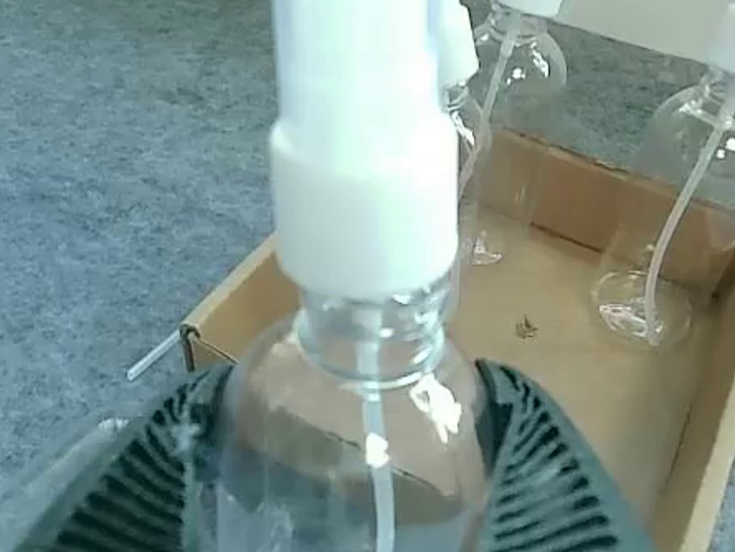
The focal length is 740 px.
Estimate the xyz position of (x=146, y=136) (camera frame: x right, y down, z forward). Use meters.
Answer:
(-0.106, -0.067, 0.357)

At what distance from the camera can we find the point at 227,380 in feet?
0.375

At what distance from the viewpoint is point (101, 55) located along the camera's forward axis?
406 millimetres

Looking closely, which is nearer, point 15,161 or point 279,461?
point 279,461

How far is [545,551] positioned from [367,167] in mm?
47

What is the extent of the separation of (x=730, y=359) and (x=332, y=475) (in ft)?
0.602

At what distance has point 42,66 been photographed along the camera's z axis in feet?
1.298

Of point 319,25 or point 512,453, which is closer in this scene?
point 319,25

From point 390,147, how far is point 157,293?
225mm

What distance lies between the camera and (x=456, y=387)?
0.106 m

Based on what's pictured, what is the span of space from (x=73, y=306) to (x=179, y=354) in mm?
48

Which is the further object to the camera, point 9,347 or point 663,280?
point 663,280

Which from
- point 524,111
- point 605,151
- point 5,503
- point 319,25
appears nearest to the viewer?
point 319,25

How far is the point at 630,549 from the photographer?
8.4cm

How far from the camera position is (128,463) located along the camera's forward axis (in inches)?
3.76

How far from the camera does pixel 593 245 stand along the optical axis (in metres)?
0.312

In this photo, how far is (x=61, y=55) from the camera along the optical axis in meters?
0.405

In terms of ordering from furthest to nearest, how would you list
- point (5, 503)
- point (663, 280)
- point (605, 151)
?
point (605, 151), point (663, 280), point (5, 503)

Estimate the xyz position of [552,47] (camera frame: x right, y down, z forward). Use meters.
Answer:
(0.062, -0.077, 0.246)

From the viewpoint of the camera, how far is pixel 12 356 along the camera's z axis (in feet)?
0.871

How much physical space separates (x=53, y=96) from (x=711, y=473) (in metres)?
0.338

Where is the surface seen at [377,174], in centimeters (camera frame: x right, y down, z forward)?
(0.1, -1.1, 8.1)

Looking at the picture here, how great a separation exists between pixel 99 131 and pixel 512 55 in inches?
8.29
